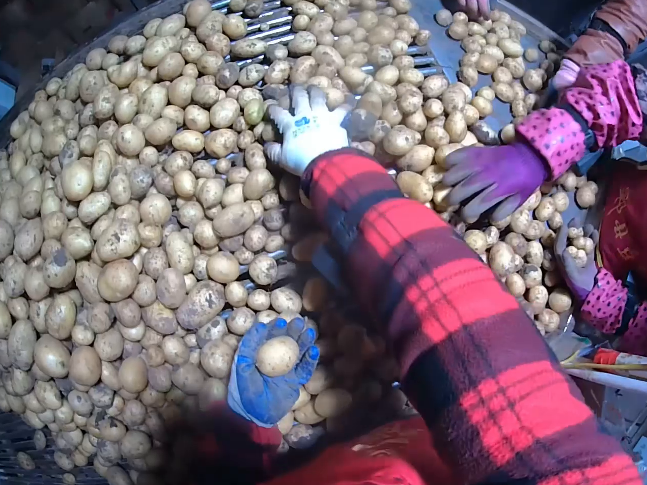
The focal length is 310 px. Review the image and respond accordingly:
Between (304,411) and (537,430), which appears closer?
(537,430)

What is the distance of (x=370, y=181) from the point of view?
0.305 m

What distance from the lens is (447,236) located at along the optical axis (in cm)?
23.8

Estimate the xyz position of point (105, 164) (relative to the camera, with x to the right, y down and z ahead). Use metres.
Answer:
(-0.349, -0.129, 0.397)

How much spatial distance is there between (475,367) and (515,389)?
0.029 metres

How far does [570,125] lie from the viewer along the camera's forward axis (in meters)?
0.328

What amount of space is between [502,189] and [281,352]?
36.6cm

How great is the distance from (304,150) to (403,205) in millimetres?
176

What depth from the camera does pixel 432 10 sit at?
558 mm

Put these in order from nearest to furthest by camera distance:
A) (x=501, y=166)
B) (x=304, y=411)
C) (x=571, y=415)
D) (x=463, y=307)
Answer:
(x=571, y=415) < (x=463, y=307) < (x=501, y=166) < (x=304, y=411)

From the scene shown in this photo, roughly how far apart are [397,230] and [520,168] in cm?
26.2

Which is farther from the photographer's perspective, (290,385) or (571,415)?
(290,385)

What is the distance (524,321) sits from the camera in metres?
0.174

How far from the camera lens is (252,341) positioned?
1.179 ft

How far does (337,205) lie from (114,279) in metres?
0.307

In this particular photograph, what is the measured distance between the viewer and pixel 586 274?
420mm

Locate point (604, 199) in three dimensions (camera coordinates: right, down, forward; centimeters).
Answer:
(62.8, -11.8, 49.1)

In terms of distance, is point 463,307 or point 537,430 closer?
point 537,430

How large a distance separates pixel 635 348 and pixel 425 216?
0.530 meters

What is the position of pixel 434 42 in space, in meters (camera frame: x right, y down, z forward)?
(0.225, -0.446, 0.554)

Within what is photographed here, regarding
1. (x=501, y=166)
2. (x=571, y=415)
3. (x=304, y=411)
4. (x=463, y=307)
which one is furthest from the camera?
(x=304, y=411)

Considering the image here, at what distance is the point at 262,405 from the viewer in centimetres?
34.2

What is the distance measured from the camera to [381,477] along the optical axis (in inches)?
6.73
